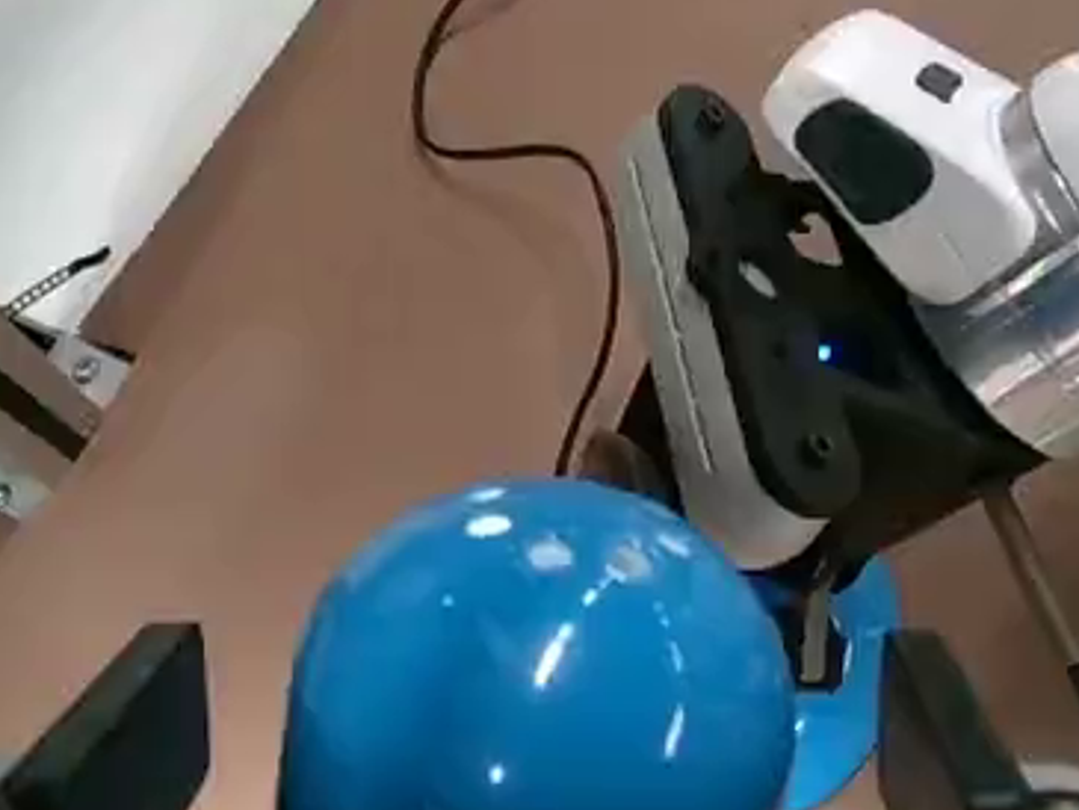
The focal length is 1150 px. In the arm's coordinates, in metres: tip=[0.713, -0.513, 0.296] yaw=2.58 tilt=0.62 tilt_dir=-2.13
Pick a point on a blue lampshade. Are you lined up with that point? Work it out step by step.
Blue lampshade: pixel (530, 728)
Where the gripper would land, going straight down: (550, 645)
Offset right in the picture: about 0.000 m
Offset up in the picture: about -0.015 m
Picture right, in the arm's axes = (cos(yaw), sin(yaw)) = (cos(2.58), sin(2.58)) = (-0.846, 0.533)
Picture up, in the arm's axes = (-sin(yaw), cos(yaw)) = (-0.533, -0.846)
Move = offset right * picture right + offset up * picture up = 0.000 * (-0.846, 0.533) + (-0.015) * (-0.533, -0.846) = (0.008, 0.013) m
New position = tip + move = (0.713, -0.513) + (0.008, 0.013) = (0.721, -0.500) m
Distance to move = sqrt(0.008^2 + 0.013^2) = 0.015 m
Lined up (within 0.02 m)? 0.015 < 0.02, so yes
